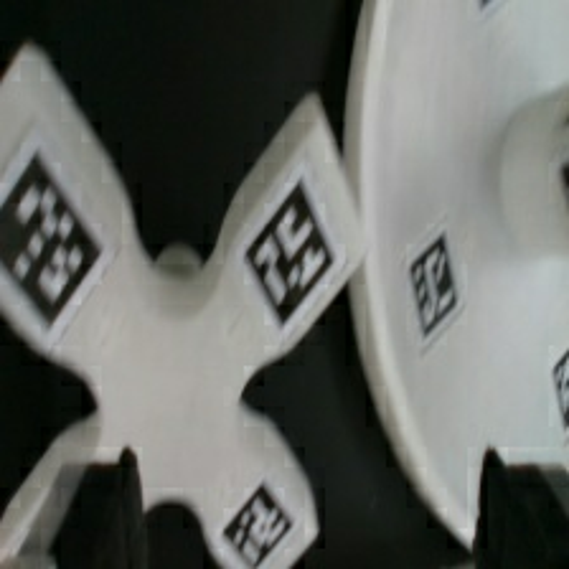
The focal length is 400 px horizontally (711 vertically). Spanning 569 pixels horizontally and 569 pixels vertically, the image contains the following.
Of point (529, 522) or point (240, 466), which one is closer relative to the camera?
point (529, 522)

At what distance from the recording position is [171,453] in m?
0.129

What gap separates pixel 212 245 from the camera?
163 mm

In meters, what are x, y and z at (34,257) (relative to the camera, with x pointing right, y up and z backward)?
(-0.063, 0.003, -0.100)

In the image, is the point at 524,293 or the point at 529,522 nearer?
the point at 529,522

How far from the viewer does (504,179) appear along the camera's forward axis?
0.635ft

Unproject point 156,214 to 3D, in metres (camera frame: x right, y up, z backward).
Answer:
(-0.052, 0.014, -0.157)

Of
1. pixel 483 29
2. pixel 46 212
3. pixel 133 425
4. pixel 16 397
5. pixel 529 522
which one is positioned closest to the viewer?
pixel 529 522

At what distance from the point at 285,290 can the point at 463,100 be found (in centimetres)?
11.9

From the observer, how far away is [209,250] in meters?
0.162

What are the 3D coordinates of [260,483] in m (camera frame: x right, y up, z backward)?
(-0.010, -0.041, -0.142)

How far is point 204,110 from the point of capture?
0.529ft

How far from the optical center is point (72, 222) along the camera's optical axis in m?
0.100

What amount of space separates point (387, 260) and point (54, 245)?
126 mm

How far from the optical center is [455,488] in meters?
0.181

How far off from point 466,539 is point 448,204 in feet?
0.278

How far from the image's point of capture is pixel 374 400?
7.11 inches

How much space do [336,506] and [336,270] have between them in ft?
0.270

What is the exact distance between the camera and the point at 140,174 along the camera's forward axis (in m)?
0.155

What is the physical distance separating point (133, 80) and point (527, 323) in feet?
0.628

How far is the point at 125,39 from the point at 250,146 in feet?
0.170

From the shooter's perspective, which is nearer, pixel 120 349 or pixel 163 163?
pixel 120 349

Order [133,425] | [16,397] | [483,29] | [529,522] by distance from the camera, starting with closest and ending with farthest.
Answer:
1. [529,522]
2. [133,425]
3. [16,397]
4. [483,29]
